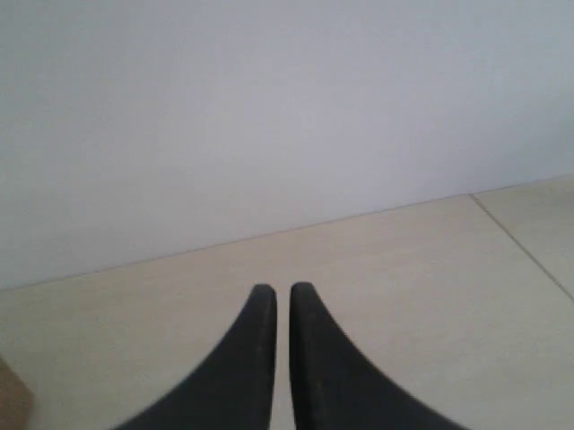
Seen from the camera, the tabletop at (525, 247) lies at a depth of 70 cm.
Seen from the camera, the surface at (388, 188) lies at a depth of 82 cm.
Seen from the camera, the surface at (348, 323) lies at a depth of 63 cm.
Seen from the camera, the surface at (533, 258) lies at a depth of 67 cm.
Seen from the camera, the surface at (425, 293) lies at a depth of 65 cm.
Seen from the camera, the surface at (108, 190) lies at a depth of 76 cm.
